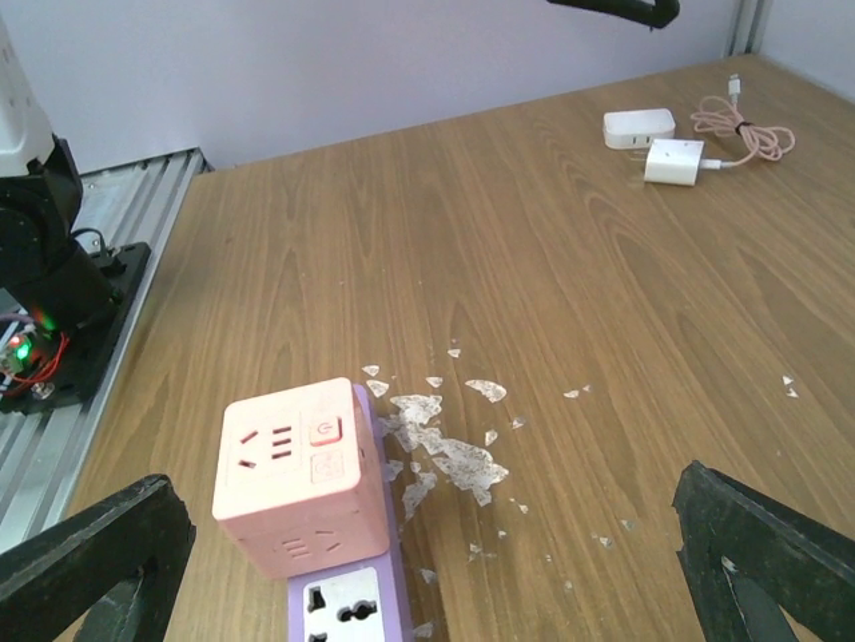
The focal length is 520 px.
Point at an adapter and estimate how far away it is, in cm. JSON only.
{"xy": [298, 487], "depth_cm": 20.1}
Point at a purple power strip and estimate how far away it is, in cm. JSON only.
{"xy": [388, 565], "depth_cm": 23.5}
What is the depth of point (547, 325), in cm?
36.6
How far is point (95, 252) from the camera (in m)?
0.53
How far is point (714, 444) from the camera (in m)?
0.28
